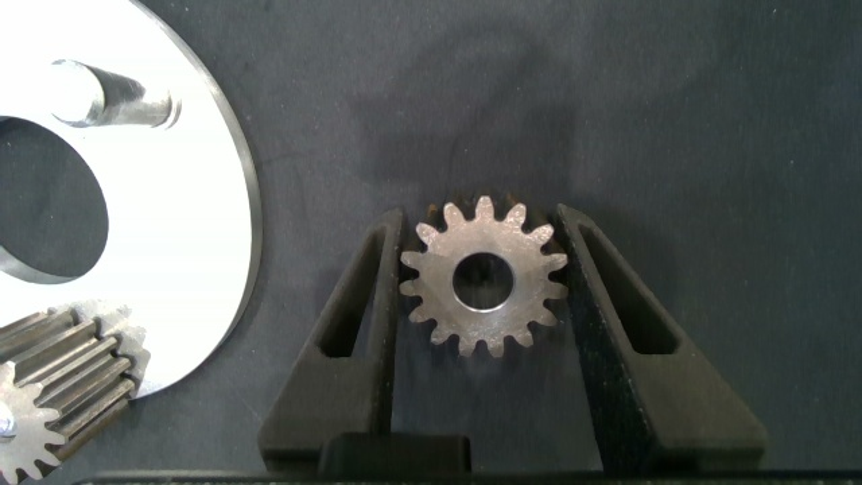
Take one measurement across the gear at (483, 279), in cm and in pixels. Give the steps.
Physical span ≈ 3.7 cm
Endpoints: (481, 339), (487, 196)
Span in pixels = √((487 - 481)² + (339 - 196)²) = 143 px
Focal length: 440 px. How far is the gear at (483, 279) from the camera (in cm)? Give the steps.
Distance from the camera = focal length × physical span / span in pixels = 440 × 3.7 / 143 = 11.4 cm
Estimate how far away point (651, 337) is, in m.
0.085
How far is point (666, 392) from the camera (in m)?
0.070
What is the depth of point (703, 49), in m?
0.110
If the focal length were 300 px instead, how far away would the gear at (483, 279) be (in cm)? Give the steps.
Distance from the camera = focal length × physical span / span in pixels = 300 × 3.7 / 143 = 7.8 cm
